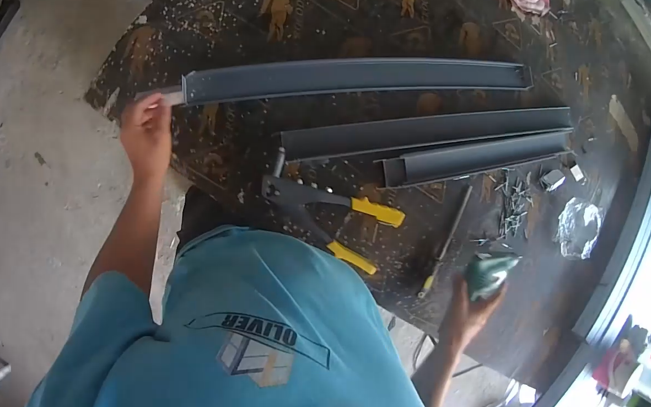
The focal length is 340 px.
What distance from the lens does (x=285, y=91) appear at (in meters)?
0.54

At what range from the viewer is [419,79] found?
1.869 ft

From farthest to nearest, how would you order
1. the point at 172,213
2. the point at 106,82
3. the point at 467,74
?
1. the point at 172,213
2. the point at 467,74
3. the point at 106,82

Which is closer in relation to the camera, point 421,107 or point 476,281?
point 476,281

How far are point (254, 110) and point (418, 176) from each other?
11.85 inches

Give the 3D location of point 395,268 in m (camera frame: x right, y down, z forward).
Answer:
(0.128, 0.119, 0.607)

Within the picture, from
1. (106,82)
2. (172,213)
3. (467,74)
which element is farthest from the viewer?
(172,213)

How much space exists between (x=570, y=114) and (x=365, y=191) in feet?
1.83

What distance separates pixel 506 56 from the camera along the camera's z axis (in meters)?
0.60

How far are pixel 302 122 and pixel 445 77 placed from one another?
0.924ft

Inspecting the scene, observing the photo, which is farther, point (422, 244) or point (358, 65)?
point (422, 244)

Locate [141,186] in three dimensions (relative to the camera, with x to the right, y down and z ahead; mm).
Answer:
(-238, -20, 397)

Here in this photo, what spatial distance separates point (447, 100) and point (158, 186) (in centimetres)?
51.5

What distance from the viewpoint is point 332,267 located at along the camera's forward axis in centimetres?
43.2

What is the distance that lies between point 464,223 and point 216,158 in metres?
0.47

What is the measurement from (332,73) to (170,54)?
28.2cm

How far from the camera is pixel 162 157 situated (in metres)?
0.41

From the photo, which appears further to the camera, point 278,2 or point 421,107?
point 421,107

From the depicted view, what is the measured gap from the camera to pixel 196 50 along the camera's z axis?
1.643 ft

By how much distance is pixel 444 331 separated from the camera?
1.576 ft

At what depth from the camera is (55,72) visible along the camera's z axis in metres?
1.09

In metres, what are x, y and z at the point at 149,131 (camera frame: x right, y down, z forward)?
(-0.230, -0.092, 0.396)

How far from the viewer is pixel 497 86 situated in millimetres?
595
